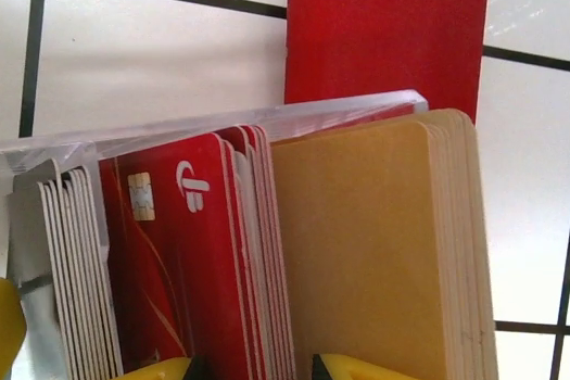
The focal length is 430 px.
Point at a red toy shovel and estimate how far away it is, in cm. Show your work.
Position in the image: (383, 33)
Edge pixels: (286, 26), (482, 40)
Apparent size = sqrt((482 - 286)**2 + (40 - 26)**2) = 196 px
Actual size ~ 6.5 cm
Depth = focal length * actual size / apparent size = 430 * 6.5 / 196 = 14.3 cm
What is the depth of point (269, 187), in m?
0.080
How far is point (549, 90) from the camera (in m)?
0.159
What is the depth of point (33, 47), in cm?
13.0
